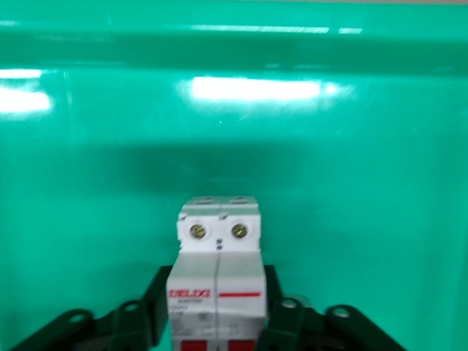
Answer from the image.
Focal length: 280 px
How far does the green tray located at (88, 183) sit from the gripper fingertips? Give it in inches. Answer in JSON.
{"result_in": 3.6}
